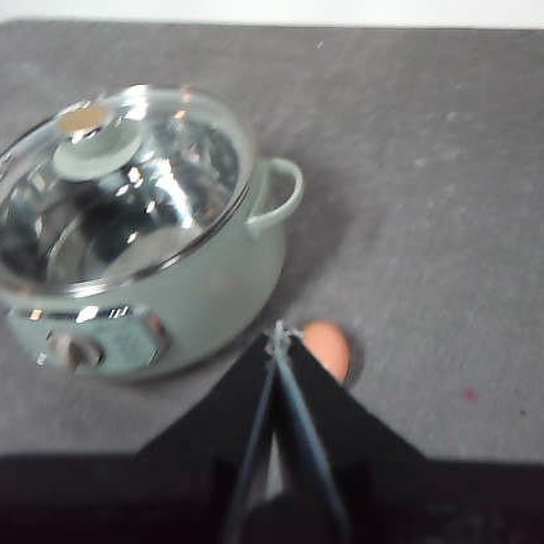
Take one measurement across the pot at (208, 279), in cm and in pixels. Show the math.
Physical span ≈ 22.2 cm
Opposite edges: (4, 306), (269, 158)
Span in the image = √((269 − 4)² + (306 − 158)²) = 304 px
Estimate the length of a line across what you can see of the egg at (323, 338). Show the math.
Physical span ≈ 4.4 cm
Opposite edges: (309, 323), (349, 365)
Span in the image = √((349 − 309)² + (365 − 323)²) = 58 px
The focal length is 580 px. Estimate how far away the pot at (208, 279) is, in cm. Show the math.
Depth = focal length × physical span ÷ span in the image = 580 × 22.2 ÷ 304 = 42.4 cm
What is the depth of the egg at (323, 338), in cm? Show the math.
Depth = focal length × physical span ÷ span in the image = 580 × 4.4 ÷ 58 = 44.0 cm
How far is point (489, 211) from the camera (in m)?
0.546
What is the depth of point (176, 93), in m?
0.500
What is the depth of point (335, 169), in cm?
62.5
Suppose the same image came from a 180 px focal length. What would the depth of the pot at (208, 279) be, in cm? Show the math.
Depth = focal length × physical span ÷ span in the image = 180 × 22.2 ÷ 304 = 13.1 cm
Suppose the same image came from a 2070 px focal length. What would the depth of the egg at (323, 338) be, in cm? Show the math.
Depth = focal length × physical span ÷ span in the image = 2070 × 4.4 ÷ 58 = 157.0 cm
